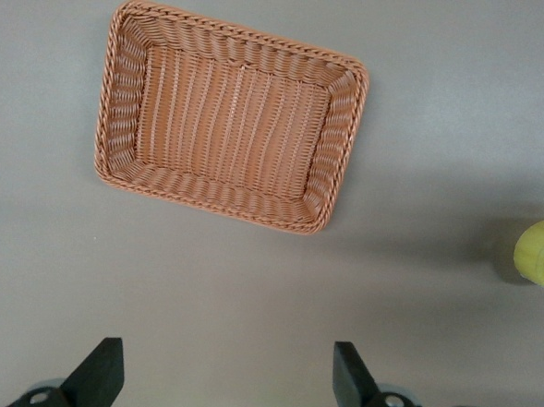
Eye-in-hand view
> How far in the gripper's pointing direction does the brown wicker basket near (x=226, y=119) lie beyond the fingertips (meters)?
About 0.391 metres, forward only.
> Relative to my fingertips, how far to the side is the brown wicker basket (meters)?
0.027 metres to the left, more or less.
> up or down in the picture so the gripper points at the brown wicker basket
Camera frame says up.
